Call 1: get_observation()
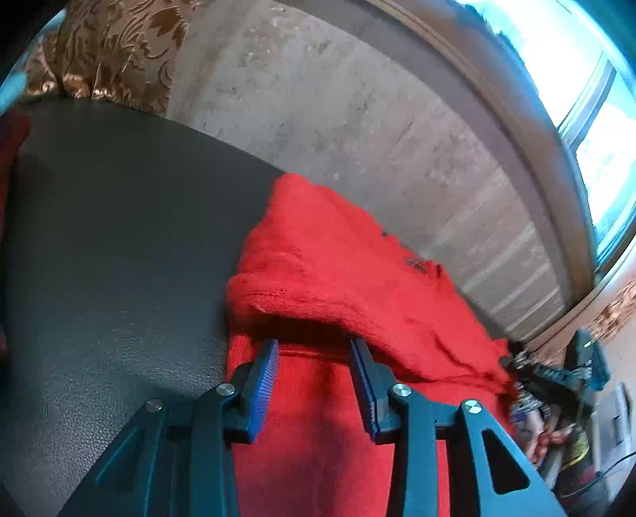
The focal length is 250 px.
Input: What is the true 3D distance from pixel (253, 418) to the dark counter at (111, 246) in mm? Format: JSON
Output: {"estimate_mm": 145}
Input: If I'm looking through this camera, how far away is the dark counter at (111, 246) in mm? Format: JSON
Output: {"estimate_mm": 123}
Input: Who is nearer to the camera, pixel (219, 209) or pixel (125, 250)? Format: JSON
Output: {"estimate": "pixel (125, 250)"}
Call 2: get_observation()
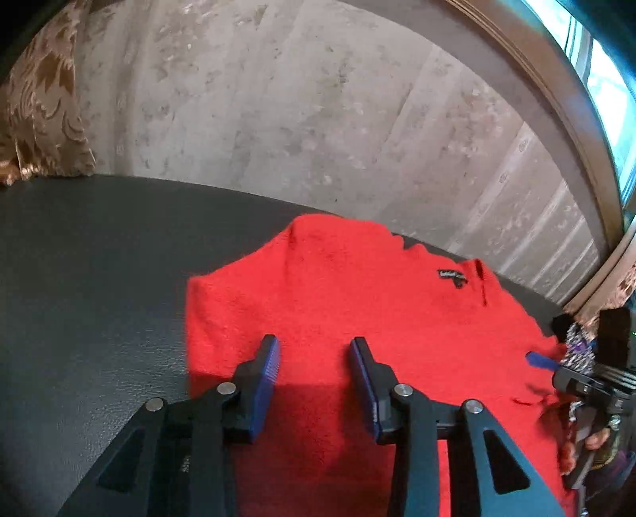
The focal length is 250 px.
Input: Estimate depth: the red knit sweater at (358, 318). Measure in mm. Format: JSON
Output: {"estimate_mm": 160}
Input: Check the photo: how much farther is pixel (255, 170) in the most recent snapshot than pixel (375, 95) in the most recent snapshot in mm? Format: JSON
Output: {"estimate_mm": 66}
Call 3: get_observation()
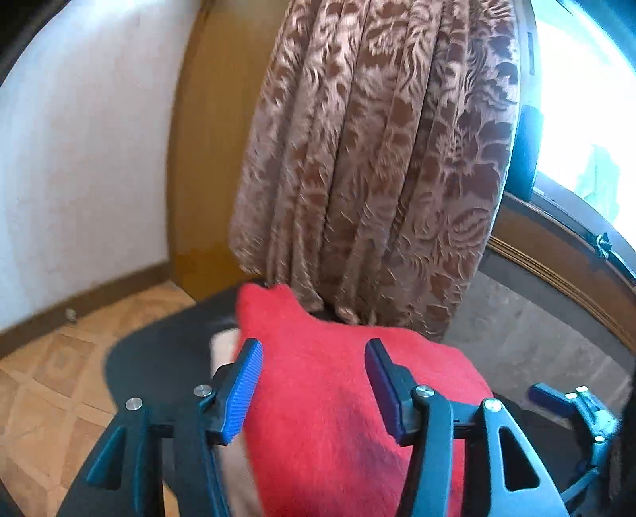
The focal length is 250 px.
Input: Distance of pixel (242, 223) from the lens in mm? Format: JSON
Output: {"estimate_mm": 578}
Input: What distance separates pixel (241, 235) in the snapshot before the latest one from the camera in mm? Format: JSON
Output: {"estimate_mm": 217}
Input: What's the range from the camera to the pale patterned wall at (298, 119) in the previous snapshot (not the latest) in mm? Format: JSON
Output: {"estimate_mm": 232}
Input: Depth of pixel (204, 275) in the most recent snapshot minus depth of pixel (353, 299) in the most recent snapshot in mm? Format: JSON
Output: {"estimate_mm": 577}
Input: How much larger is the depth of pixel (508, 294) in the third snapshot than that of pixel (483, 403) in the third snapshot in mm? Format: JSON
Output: {"estimate_mm": 359}
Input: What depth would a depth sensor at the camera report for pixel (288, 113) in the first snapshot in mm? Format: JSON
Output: {"estimate_mm": 311}
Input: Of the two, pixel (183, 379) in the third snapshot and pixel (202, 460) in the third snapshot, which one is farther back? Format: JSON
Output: {"estimate": "pixel (183, 379) in the third snapshot"}
